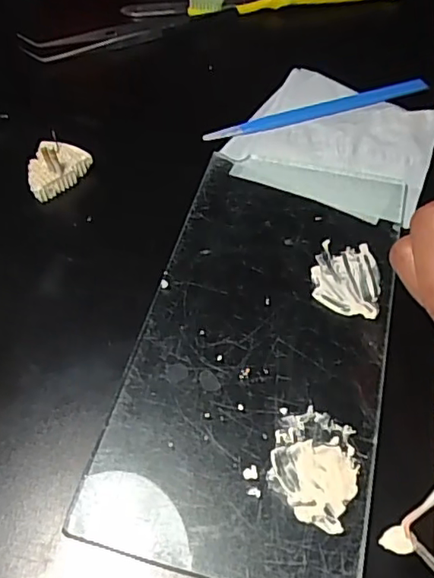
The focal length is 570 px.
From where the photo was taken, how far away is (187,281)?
25.8cm

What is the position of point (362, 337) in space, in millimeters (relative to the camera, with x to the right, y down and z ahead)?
(61, 20, 241)

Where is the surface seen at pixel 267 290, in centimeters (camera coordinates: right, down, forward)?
(2.3, 0.0, 25.5)

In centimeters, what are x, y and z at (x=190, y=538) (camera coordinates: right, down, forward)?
(-0.9, 8.5, 19.6)

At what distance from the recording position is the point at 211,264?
0.264 m

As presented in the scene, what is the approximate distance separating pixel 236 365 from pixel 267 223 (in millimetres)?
78

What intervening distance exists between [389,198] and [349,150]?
0.040 metres

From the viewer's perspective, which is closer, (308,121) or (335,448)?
(335,448)

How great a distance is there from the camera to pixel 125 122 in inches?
17.89

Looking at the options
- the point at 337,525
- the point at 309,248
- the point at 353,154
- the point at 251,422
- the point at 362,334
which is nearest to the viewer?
the point at 337,525

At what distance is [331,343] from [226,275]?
56 mm

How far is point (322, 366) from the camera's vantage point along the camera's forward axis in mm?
233

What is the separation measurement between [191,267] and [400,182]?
11.9 cm

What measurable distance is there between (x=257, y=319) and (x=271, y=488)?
7.2cm

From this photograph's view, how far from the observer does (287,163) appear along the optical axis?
0.300 meters

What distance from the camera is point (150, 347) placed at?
239 mm

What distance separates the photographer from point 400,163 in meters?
0.299

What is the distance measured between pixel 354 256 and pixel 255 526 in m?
0.127

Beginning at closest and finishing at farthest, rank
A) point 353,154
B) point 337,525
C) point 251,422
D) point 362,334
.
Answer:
point 337,525, point 251,422, point 362,334, point 353,154

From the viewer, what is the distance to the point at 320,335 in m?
0.242

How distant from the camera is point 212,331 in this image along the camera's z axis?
24.2 centimetres

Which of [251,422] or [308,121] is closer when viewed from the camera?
[251,422]

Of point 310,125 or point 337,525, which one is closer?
point 337,525
